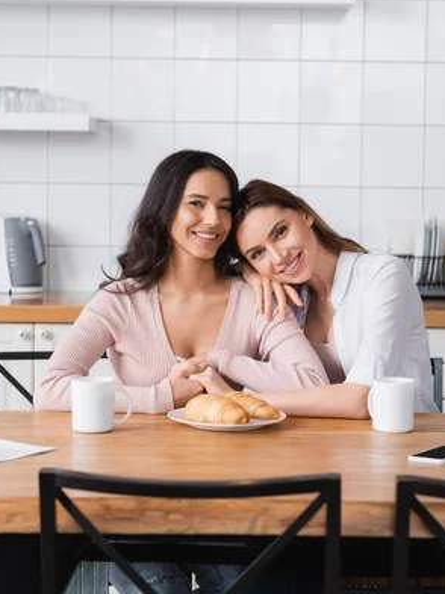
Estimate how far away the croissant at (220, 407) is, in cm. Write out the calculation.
Edge pixels: (183, 408), (247, 414)
Actual size ≈ 11.1 cm
Size in the image = √((247 − 183)² + (414 − 408)²) = 64 px
Focal length ≈ 1040 px
Depth = focal length × actual size ÷ size in the image = 1040 × 11.1 ÷ 64 = 180.4 cm
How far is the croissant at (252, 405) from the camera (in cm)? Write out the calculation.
Edge pixels: (224, 392), (276, 419)
Actual size ≈ 10.4 cm
Size in the image = √((276 − 224)² + (419 − 392)²) = 59 px
Depth = focal length × actual size ÷ size in the image = 1040 × 10.4 ÷ 59 = 183.3 cm
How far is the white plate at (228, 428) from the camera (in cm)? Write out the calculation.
Edge pixels: (167, 416), (284, 420)
Actual size ≈ 20.5 cm
Size in the image = √((284 − 167)² + (420 − 416)²) = 117 px
Depth = focal length × actual size ÷ size in the image = 1040 × 20.5 ÷ 117 = 182.2 cm
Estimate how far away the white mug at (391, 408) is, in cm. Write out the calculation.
Edge pixels: (391, 377), (391, 433)
Actual size ≈ 9.9 cm
Size in the image = 433 − 377 = 56 px
Depth = focal length × actual size ÷ size in the image = 1040 × 9.9 ÷ 56 = 183.9 cm
